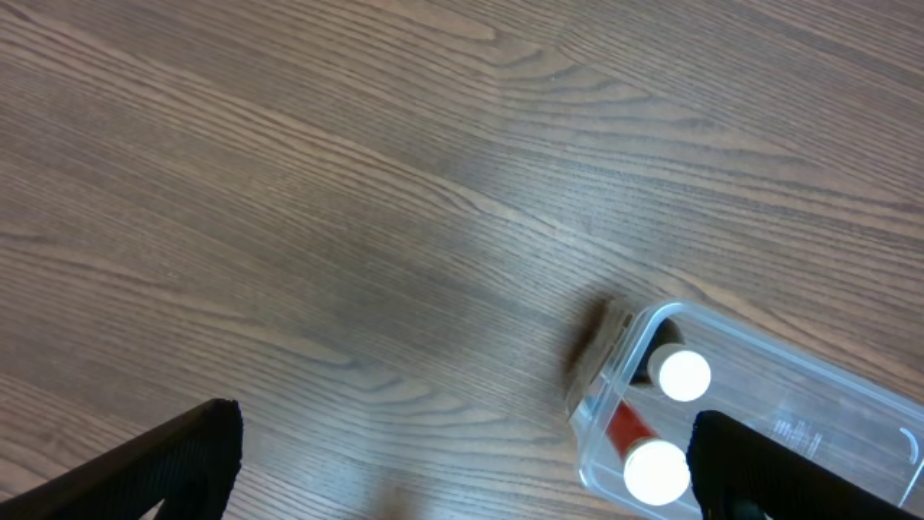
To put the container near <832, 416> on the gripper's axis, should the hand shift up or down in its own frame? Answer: Move the gripper down.
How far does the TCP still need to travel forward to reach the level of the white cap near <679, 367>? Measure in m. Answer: 0.141 meters.
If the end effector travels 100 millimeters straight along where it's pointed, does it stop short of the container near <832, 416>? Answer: Yes.
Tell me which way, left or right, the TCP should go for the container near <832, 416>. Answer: I'd say right.
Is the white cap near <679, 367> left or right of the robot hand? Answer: From what I can see, right.
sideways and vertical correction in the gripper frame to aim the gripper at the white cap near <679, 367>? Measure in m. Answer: Move 0.122 meters right and 0.098 meters down.
